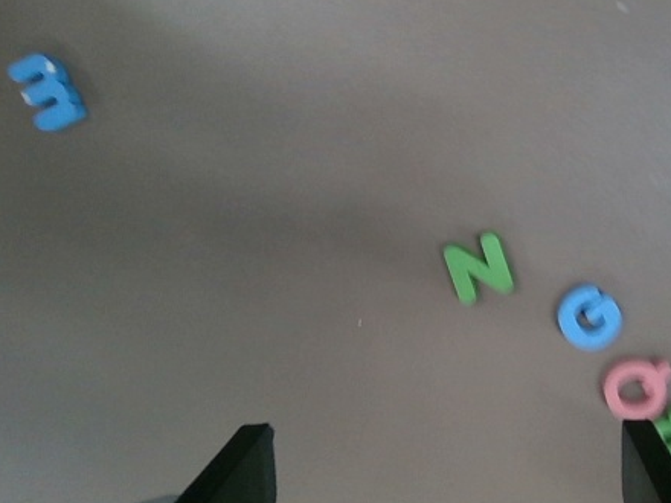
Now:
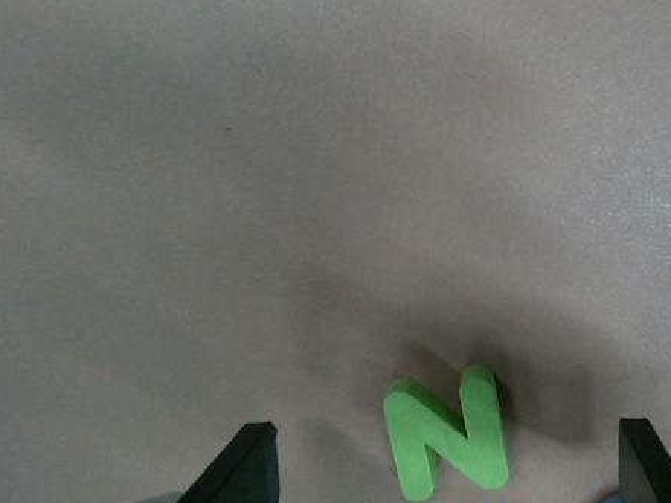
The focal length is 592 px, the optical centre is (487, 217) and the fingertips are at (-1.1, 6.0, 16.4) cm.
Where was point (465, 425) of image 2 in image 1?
[487, 261]
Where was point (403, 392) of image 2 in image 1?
[452, 246]
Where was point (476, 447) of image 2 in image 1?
[494, 270]
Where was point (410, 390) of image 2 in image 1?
[456, 246]
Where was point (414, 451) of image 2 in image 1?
[462, 276]
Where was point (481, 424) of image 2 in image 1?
[495, 260]
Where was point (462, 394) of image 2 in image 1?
[483, 245]
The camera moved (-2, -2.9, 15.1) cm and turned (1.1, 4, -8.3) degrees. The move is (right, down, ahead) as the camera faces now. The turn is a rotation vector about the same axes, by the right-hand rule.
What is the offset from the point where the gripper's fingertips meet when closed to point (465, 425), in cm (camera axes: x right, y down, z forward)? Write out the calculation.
Match in image 1: (487, 261)
Lens distortion: small
Corrected for the turn = (487, 261) rotated by (-1.1, -4, 8.3) degrees = (438, 269)
Parallax in y = 269 - 425 = -156 px
Pixels from centre = 269 - 217 = 52 px
Depth = (focal length * move down - pixels from centre * move ahead) / parallax = (592 * (-2.9) - 52 * 15.1) / (-156) = (-1716.8 - 785.2) / (-156) = -2502 / (-156) = 16.0 cm
Right of the camera = (x - centre x) * depth / focal length = (465 - 487) * 16.0 / 592 = -0.6 cm
Down from the camera = (y - centre y) * depth / focal length = (425 - 217) * 16.0 / 592 = 5.6 cm
From the fingertips = (right, down, depth) - fingertips = (-0.6, 5.6, 16.0) - (-1.1, 6.0, 16.4) = (0.5, -0.4, -0.4) cm
Between the fingers? yes
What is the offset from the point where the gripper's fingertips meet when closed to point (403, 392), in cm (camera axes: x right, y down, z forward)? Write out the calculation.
Match in image 1: (452, 246)
Lens distortion: small
Corrected for the turn = (452, 246) rotated by (-1.1, -4, 8.3) degrees = (406, 249)
Parallax in y = 249 - 392 = -143 px
Pixels from centre = 249 - 217 = 32 px
Depth = (focal length * move down - pixels from centre * move ahead) / parallax = (592 * (-2.9) - 32 * 15.1) / (-143) = (-1716.8 - 483.2) / (-143) = -2200 / (-143) = 15.4 cm
Right of the camera = (x - centre x) * depth / focal length = (403 - 487) * 15.4 / 592 = -2.2 cm
Down from the camera = (y - centre y) * depth / focal length = (392 - 217) * 15.4 / 592 = 4.6 cm
From the fingertips = (right, down, depth) - fingertips = (-2.2, 4.6, 15.4) - (-1.1, 6.0, 16.4) = (-1.1, -1.4, -1.0) cm
Between the fingers? maybe
